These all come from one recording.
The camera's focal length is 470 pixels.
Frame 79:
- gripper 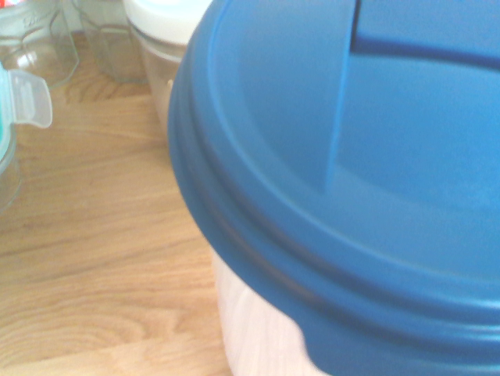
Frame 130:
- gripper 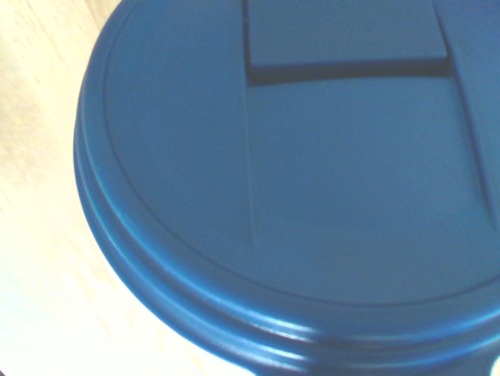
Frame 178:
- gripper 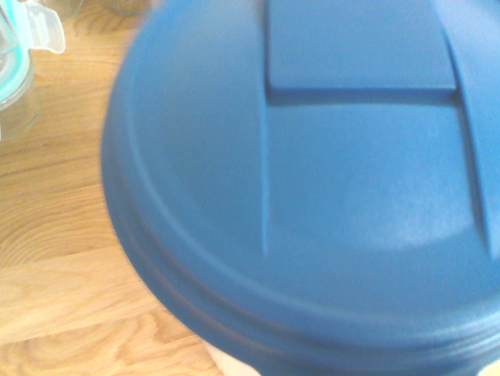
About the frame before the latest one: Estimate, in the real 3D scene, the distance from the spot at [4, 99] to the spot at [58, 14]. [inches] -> 2.6
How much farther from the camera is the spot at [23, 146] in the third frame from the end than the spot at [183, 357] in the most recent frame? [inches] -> 2.6
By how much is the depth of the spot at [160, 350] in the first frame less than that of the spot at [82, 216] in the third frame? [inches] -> 1.9
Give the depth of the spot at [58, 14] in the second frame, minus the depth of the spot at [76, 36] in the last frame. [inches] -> -4.8
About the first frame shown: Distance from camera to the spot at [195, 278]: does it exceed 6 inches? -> yes
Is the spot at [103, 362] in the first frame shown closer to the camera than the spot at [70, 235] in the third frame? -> yes
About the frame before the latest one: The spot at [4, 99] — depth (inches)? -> 12.0
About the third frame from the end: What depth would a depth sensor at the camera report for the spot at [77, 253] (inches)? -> 12.4
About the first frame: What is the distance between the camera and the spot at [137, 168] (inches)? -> 14.0
